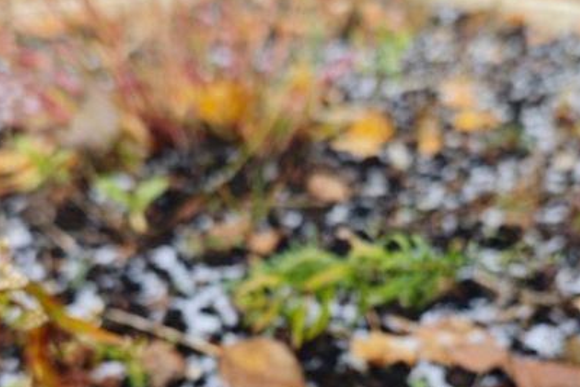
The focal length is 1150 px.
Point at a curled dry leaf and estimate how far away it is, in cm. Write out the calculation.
Position in the image: (434, 345)
Opposite edges: (351, 344), (503, 348)
Size in the image = sqrt((503 - 351)^2 + (348 - 344)^2) = 152 px
True size ≈ 5.7 cm
Distance = focal length * true size / size in the image = 1150 * 5.7 / 152 = 43.1 cm
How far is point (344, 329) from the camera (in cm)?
44.5
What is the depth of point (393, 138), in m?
0.567
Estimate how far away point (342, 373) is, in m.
0.425
